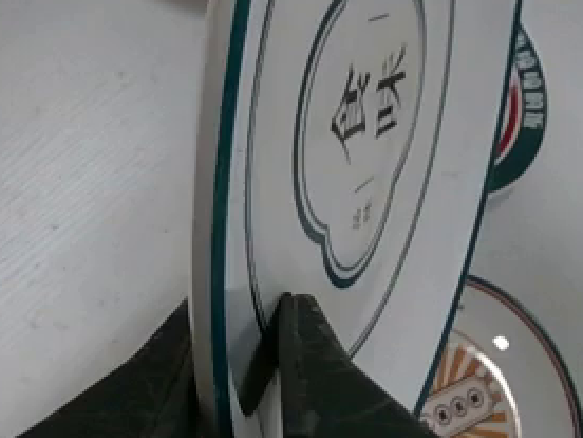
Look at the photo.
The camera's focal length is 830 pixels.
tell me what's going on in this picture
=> a black gripper is holding a plate-like white piece with writing on it above a pale surface, with other round decorated items off to the right.
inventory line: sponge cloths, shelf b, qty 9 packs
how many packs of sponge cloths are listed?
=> there are 9 packs listed.
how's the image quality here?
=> a bit soft and dim
Point [30, 20] from the white plate at [368, 100], distance? Use m.
=> about 0.306 metres
Need the camera-distance difference: point [30, 20] minus point [332, 365]. Use m.
=> about 0.329 metres
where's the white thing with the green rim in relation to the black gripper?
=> it's held upright between the black gripper's fingers.
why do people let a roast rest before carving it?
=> resting helps the meat hold on to its juices when it's cut.
